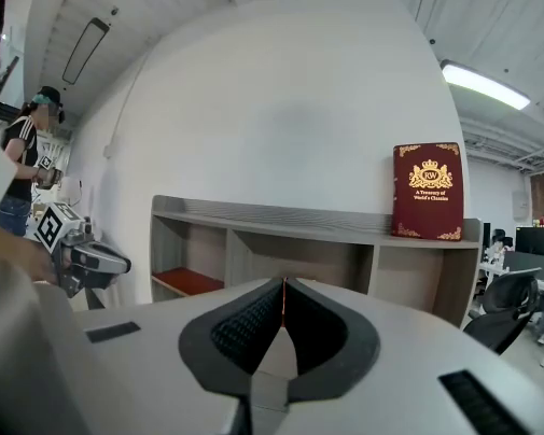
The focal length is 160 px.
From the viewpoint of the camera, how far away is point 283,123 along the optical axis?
46.1cm

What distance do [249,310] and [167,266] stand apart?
61.1 centimetres

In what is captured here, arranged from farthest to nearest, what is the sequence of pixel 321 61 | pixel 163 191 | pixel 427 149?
pixel 163 191, pixel 321 61, pixel 427 149

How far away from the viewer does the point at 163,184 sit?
0.637 metres

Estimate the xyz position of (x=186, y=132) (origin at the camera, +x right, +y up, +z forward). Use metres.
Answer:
(-0.368, 0.351, 0.600)

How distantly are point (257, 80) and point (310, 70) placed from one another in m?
0.202

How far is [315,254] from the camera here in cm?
43.7

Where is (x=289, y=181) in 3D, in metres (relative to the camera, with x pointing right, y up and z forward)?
(0.049, 0.104, 0.455)

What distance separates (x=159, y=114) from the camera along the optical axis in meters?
0.687

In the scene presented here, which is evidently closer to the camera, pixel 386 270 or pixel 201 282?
pixel 386 270

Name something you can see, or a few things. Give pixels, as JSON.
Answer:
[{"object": "shelf", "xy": [268, 222]}]

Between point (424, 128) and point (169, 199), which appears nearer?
point (424, 128)

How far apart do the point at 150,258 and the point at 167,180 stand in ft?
1.097

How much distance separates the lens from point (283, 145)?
1.511ft

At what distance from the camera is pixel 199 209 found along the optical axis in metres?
0.555

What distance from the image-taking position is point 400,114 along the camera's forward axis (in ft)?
1.125

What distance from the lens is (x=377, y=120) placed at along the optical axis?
14.48 inches

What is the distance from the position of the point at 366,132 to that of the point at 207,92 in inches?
26.48
